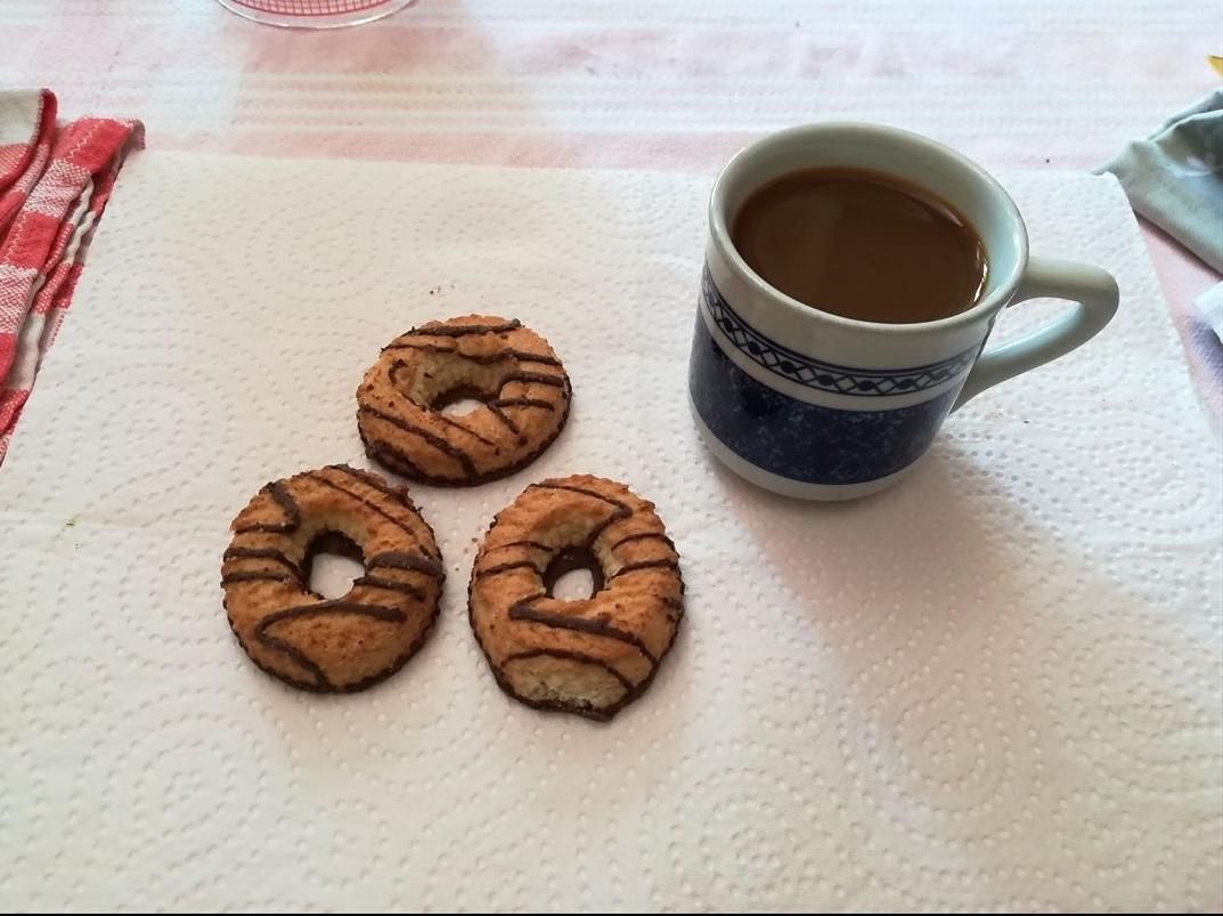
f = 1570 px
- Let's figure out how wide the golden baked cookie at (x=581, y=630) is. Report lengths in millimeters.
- Close to 60mm.
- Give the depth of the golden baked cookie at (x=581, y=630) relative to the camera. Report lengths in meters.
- Looks like 0.392m.
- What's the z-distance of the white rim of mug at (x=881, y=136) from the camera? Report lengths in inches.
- Estimated at 16.3in.
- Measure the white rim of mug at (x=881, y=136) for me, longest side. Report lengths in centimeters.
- Roughly 8.0cm.
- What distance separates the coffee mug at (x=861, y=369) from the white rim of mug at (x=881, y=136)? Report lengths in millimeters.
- Estimated: 70mm.
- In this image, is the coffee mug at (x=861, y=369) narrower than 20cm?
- yes
